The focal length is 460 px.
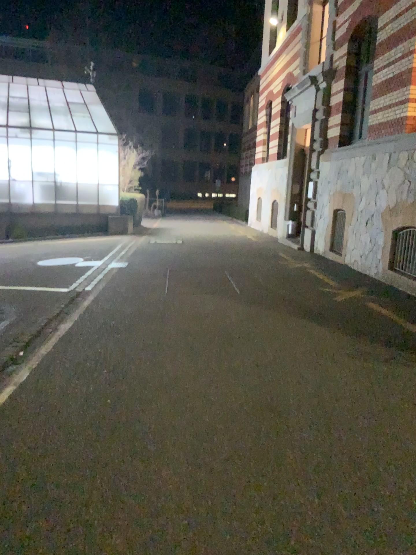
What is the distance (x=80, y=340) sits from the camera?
4.68 meters

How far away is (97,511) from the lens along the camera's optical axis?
2.19m

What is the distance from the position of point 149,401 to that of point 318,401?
1.24 m

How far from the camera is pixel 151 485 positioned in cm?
238

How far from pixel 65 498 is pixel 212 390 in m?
1.50

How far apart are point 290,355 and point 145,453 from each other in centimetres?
202

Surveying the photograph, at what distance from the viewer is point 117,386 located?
3.62m

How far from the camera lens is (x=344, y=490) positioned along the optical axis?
2.38m

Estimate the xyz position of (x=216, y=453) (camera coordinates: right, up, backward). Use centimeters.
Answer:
(6, -105, -269)

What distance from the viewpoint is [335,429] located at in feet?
9.82

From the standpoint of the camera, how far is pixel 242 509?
7.27ft

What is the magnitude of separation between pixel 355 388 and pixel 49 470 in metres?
2.32

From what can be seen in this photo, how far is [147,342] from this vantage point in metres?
4.64

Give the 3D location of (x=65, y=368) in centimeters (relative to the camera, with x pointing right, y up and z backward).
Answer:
(-122, -83, -397)

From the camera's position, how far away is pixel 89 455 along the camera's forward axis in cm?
265

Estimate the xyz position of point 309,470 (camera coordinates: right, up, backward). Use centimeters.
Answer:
(56, -109, -254)
